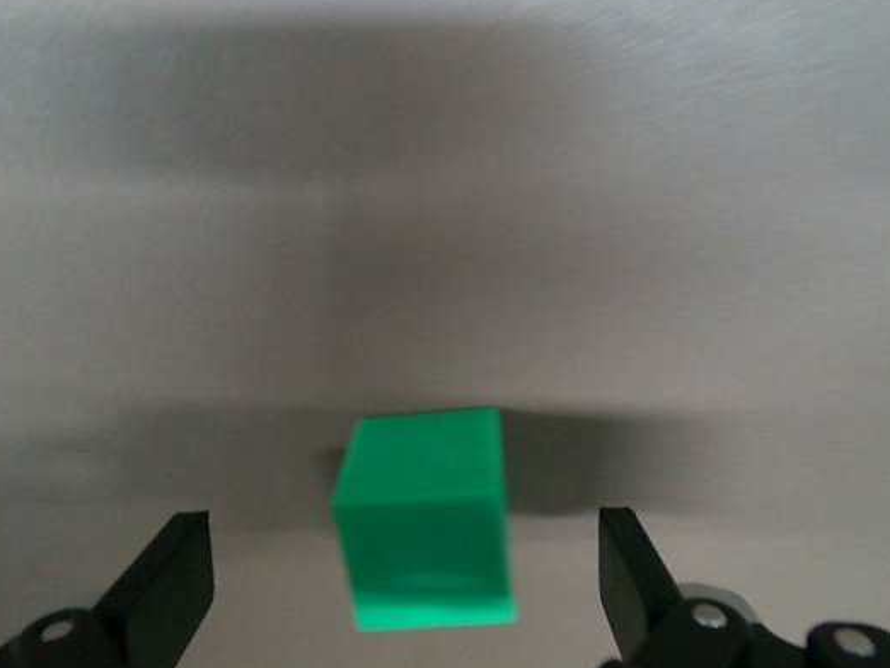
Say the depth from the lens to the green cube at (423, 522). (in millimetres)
Looks like 136 millimetres.
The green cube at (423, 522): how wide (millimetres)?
That'd be about 36 millimetres.
